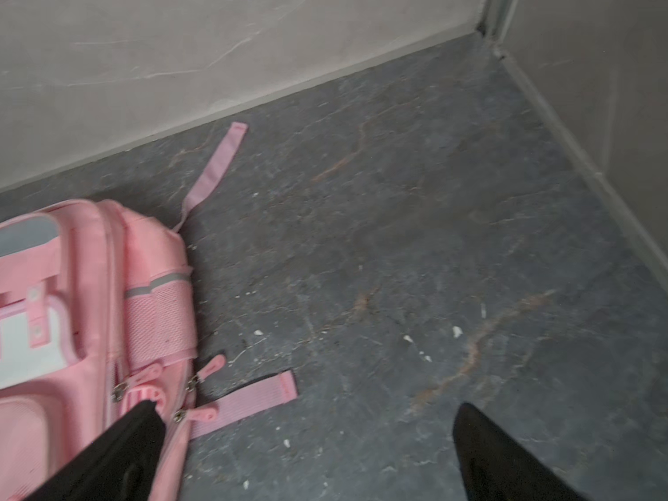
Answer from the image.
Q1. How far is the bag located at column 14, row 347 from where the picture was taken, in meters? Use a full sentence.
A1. Along the camera's viewing axis, the bag located at column 14, row 347 is 0.261 m out.

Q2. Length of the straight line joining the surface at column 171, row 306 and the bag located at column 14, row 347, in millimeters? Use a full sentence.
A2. The direct distance between the surface at column 171, row 306 and the bag located at column 14, row 347 works out to 141 mm.

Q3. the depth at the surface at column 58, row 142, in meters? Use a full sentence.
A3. The camera sees the surface at column 58, row 142 at a depth of 0.469 m.

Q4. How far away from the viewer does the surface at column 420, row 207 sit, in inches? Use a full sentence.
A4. In this image, the depth of the surface at column 420, row 207 is roughly 14.5 in.

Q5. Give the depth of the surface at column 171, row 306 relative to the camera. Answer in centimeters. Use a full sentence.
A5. From where the picture was taken, the surface at column 171, row 306 is about 31.0 cm away.

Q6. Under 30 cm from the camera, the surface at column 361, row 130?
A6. no

